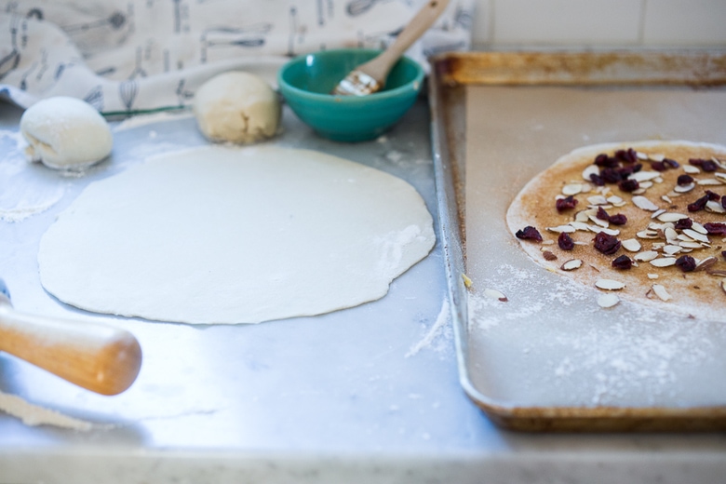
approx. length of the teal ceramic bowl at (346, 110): 0.116 m.
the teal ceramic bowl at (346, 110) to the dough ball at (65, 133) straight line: 0.229 m.
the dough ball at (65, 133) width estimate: 0.077 m.
